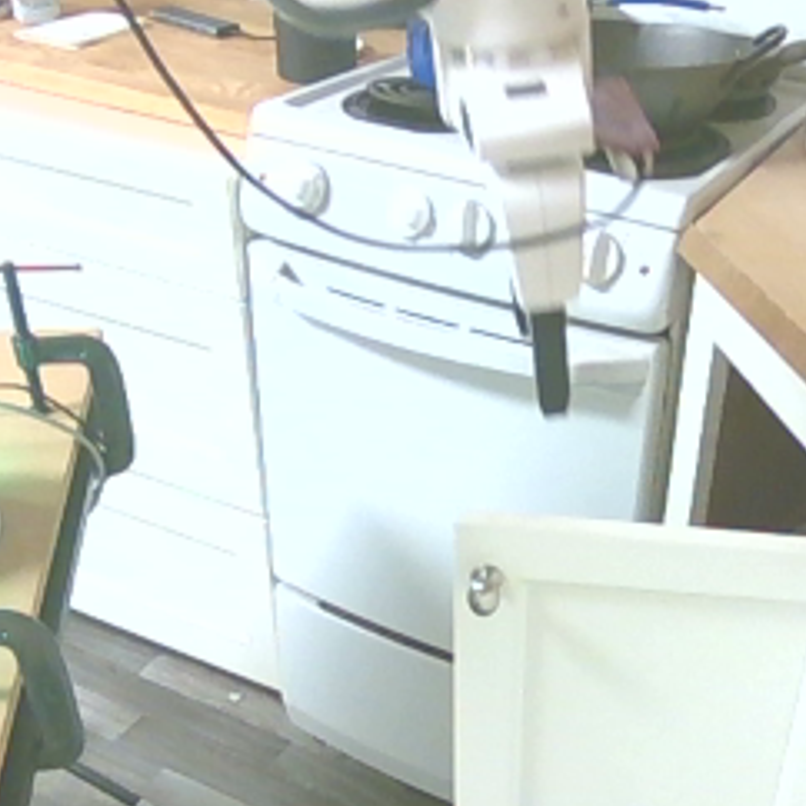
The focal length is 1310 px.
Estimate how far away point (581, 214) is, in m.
0.705
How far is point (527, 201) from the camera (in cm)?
69.8
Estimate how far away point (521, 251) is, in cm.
71.2
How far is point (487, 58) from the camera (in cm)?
70.1
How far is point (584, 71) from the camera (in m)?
0.706
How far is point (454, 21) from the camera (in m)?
0.699
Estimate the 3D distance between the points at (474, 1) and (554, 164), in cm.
9.3
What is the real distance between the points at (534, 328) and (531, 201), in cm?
10.5
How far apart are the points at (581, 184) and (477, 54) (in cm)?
9.0
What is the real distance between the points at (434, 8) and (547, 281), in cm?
15.4
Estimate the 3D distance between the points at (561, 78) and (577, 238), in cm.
8.3
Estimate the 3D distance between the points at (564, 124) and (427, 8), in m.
0.100
